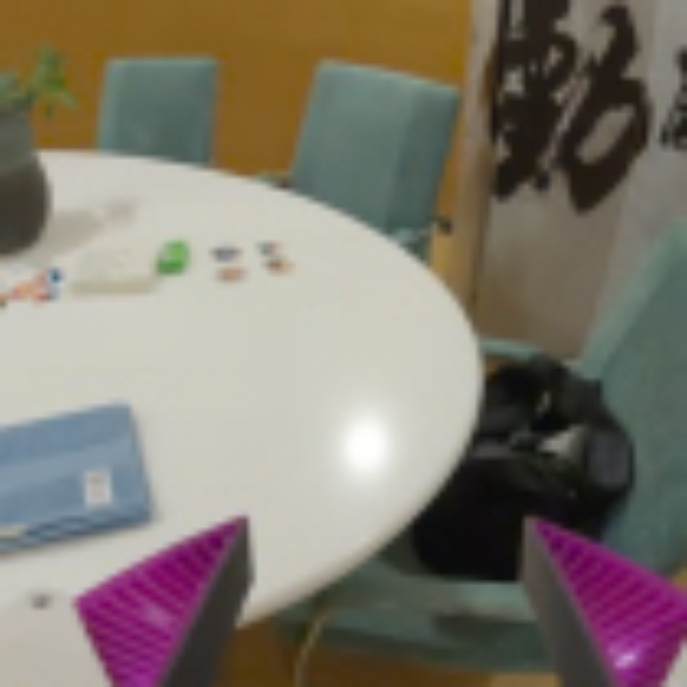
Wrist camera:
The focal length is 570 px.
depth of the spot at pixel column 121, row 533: 52.8 centimeters
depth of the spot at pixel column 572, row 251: 164.9 centimeters
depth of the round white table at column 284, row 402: 70.2 centimeters
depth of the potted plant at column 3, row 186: 91.2 centimeters
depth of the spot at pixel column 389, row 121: 142.7 centimeters
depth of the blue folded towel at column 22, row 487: 53.7 centimeters
